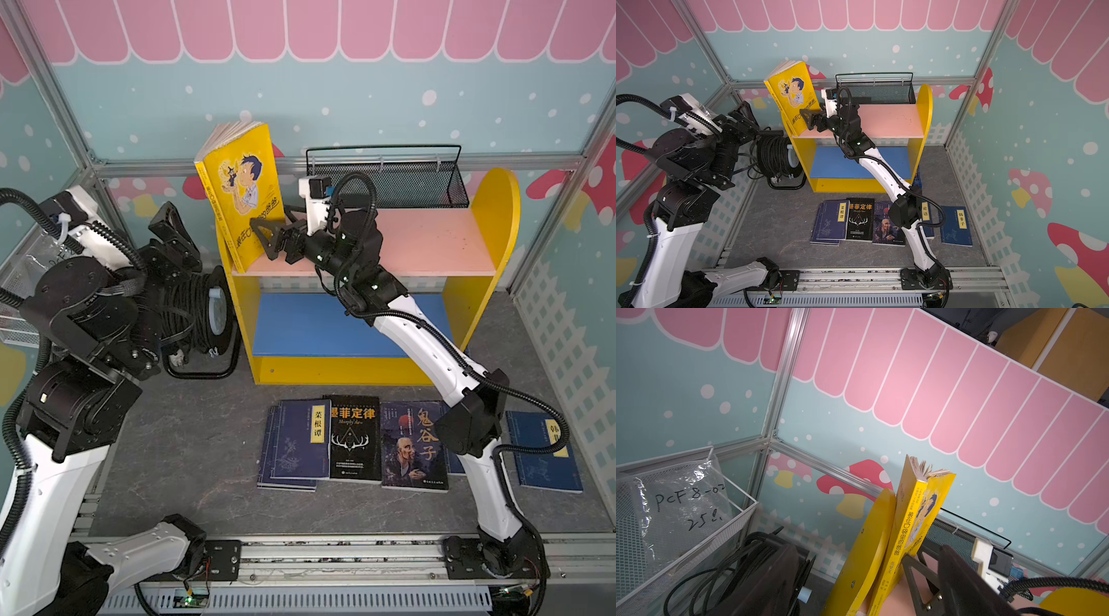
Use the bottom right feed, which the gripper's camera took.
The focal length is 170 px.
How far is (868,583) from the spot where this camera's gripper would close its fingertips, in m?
0.185

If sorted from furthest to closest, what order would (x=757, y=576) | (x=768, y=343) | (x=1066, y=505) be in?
(x=1066, y=505), (x=768, y=343), (x=757, y=576)

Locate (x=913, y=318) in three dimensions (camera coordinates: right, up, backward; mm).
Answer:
(138, 374, -490)

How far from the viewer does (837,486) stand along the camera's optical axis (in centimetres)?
64.1

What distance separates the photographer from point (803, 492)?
0.658m

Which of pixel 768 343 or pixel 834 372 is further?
pixel 834 372

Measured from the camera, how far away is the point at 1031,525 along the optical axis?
0.622m

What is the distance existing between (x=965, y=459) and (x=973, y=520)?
0.745 feet

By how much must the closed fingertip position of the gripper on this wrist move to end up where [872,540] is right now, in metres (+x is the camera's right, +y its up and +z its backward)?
(0.013, -0.074, -0.180)

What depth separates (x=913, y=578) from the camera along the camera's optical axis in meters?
0.255

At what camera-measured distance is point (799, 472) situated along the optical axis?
64.0 cm

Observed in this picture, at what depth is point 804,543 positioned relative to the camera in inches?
28.17

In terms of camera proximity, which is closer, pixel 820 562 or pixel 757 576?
pixel 757 576

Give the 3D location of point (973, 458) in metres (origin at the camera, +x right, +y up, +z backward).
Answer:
(0.366, -0.003, -0.583)

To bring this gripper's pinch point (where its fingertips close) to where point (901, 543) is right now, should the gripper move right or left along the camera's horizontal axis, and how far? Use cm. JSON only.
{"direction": "right", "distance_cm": 4.8}

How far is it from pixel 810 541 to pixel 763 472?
318mm

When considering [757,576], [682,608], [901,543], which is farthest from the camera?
[682,608]

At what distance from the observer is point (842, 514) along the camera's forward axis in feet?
2.194

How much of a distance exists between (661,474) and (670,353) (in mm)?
178

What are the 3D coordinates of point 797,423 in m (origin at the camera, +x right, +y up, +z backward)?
(-0.230, 0.111, -0.590)

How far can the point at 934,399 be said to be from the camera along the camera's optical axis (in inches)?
21.39

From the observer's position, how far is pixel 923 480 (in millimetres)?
194

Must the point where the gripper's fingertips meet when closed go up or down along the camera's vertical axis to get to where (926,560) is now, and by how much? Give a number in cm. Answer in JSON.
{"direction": "down", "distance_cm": 13.9}

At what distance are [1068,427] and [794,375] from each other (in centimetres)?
87.4

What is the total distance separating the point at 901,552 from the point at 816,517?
0.522 meters

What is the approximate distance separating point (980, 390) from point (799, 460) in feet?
2.050

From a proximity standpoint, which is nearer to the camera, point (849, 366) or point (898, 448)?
point (849, 366)
